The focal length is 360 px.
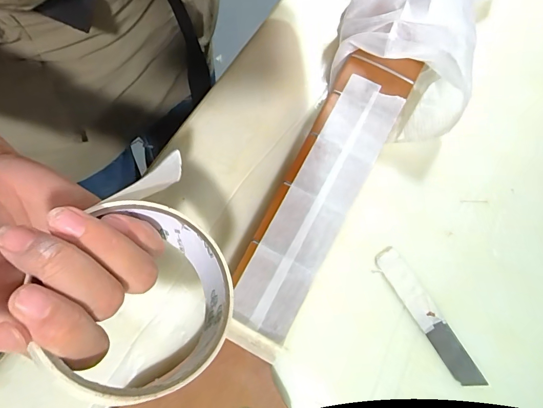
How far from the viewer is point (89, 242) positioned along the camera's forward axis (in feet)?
0.475

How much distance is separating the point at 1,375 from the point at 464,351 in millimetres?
298

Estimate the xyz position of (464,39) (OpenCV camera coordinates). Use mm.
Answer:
(136, -116, 256)

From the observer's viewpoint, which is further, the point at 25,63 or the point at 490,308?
the point at 25,63

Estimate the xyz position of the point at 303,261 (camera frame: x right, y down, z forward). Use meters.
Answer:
(0.020, 0.037, 0.230)

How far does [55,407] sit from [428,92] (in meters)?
0.343

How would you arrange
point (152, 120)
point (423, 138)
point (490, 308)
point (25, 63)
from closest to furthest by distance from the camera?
point (490, 308)
point (423, 138)
point (25, 63)
point (152, 120)

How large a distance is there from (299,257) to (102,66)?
33.0cm

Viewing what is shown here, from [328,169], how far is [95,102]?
0.316 metres

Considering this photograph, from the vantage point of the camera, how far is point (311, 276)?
0.227 m

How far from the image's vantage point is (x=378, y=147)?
0.873ft

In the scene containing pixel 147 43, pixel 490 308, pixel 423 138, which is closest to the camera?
pixel 490 308

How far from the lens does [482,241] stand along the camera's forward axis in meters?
0.271

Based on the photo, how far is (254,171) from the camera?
0.283 meters

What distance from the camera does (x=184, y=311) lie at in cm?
24.0

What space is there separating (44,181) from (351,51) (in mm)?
227

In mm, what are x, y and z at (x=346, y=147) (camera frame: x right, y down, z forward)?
(54, -40, 261)

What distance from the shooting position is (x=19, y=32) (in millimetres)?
323

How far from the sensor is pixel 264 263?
0.228 m

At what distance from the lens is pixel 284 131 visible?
0.963 feet

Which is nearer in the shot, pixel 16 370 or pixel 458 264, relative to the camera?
pixel 16 370

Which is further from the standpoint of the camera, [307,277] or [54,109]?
[54,109]

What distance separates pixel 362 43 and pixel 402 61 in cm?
4.4
